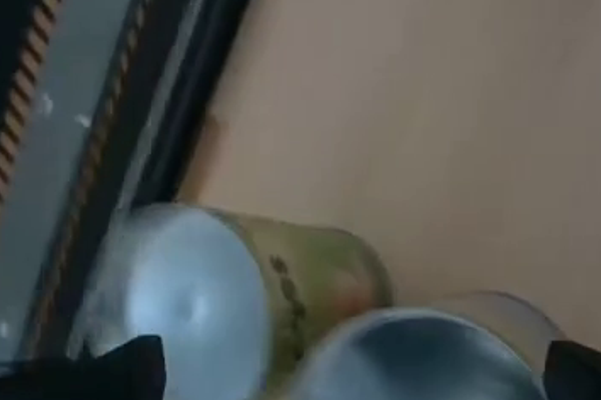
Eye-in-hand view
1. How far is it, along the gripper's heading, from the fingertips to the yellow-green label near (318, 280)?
approx. 0.064 m
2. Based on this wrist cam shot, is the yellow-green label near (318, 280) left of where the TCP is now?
yes
